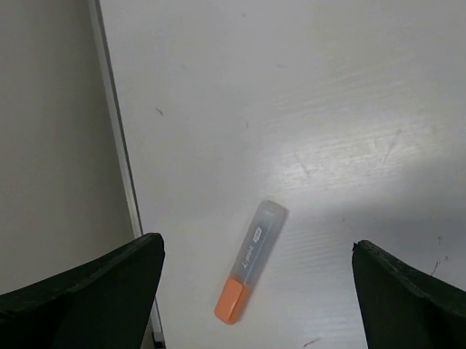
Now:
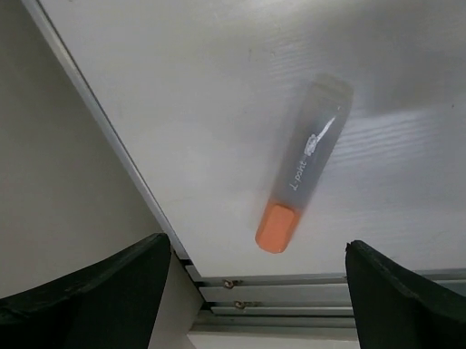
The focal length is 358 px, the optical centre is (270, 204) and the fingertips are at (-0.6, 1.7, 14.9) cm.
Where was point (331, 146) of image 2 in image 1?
[272, 241]
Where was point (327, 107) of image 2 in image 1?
[270, 214]
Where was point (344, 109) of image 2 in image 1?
[280, 217]
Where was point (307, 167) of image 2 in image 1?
[255, 251]
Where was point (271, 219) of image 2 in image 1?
[226, 290]
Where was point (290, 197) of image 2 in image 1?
[241, 273]
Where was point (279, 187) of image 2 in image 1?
[235, 266]
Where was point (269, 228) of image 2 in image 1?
[224, 298]
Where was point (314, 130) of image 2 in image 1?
[260, 225]
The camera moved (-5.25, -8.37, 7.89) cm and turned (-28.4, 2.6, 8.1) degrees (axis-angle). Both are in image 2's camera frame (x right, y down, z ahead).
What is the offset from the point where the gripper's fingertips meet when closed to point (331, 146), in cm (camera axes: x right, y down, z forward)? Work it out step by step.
In image 1: (272, 241)
Lens distortion: small
Without the rotation = (272, 241) rotated by (28.4, -2.6, -8.1) degrees = (247, 57)
Parallax in y = 57 - 146 = -89 px
Pixels from centre = 57 - 204 = -147 px
Depth = (focal length * move down - pixels from centre * move ahead) / parallax = (358 * (-8.37) - (-147) * 7.89) / (-89) = (-2996.46 - (-1159.83)) / (-89) = -1836.63 / (-89) = 20.6 cm
Right of the camera = (x - centre x) * depth / focal length = (331 - 270) * 20.6 / 358 = 3.5 cm
Down from the camera = (y - centre y) * depth / focal length = (146 - 204) * 20.6 / 358 = -3.3 cm
Offset = (right, down, depth) - fingertips = (3.5, -3.3, 20.6) - (-0.6, 1.7, 14.9) = (4.1, -5.0, 5.7) cm
Is that point where the fingertips would close? no
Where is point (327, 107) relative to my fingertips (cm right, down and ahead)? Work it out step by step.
In image 1: (270, 214)
Lens distortion: small
Without the rotation = (270, 214) rotated by (28.4, -2.6, -8.1) degrees = (240, 25)
Parallax in x = 240 - 327 = -87 px
Pixels from centre = 240 - 270 = -30 px
Depth = (focal length * move right - pixels from centre * move ahead) / parallax = (358 * (-5.25) - (-30) * 7.89) / (-87) = (-1879.5 - (-236.7)) / (-87) = -1642.8 / (-87) = 18.9 cm
Right of the camera = (x - centre x) * depth / focal length = (327 - 270) * 18.9 / 358 = 3.0 cm
Down from the camera = (y - centre y) * depth / focal length = (107 - 204) * 18.9 / 358 = -5.1 cm
Offset = (right, down, depth) - fingertips = (3.0, -5.1, 18.9) - (-0.6, 1.7, 14.9) = (3.6, -6.8, 4.0) cm
Is that point where the fingertips would close? no
